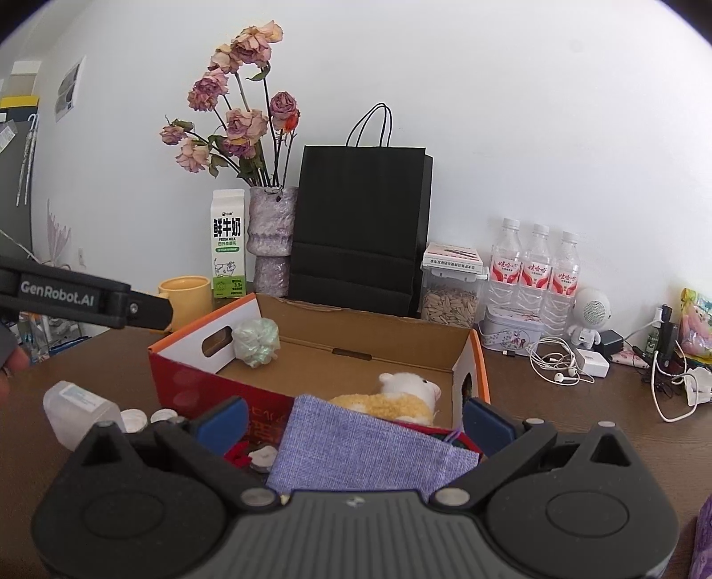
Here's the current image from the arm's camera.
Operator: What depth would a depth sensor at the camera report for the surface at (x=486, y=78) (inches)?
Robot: 20.1 in
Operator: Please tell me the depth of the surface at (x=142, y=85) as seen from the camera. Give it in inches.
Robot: 31.9 in
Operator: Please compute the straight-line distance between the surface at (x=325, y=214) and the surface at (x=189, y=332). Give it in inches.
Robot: 14.5 in
